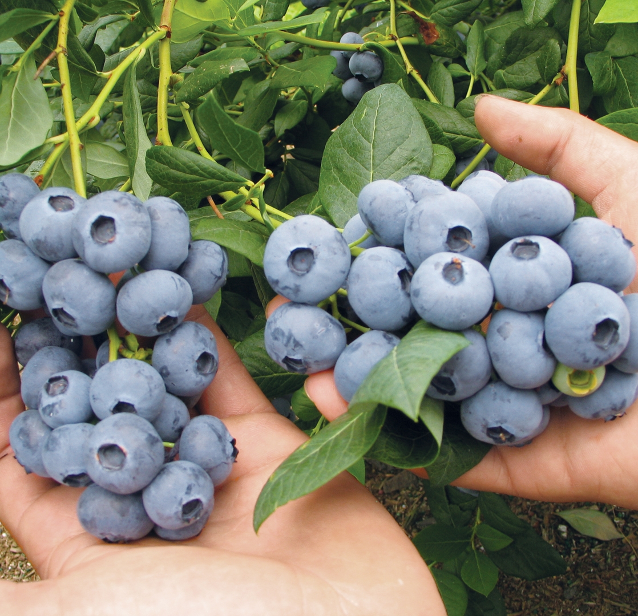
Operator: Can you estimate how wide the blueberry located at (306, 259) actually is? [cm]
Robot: about 2.0 centimetres
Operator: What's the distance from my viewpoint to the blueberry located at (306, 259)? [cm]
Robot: about 19.5 centimetres
